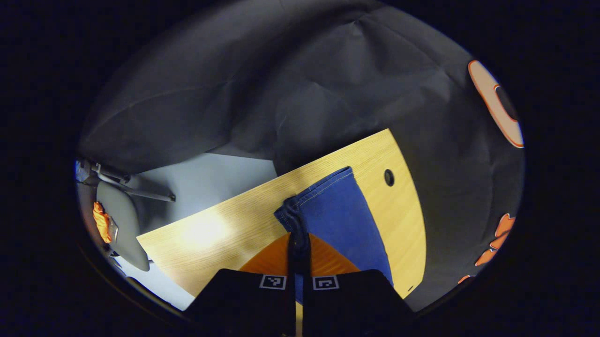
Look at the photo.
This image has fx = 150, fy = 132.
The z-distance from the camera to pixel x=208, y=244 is 0.205 metres.
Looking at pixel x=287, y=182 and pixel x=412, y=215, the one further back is pixel x=412, y=215.
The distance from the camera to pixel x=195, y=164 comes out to 0.883 metres.
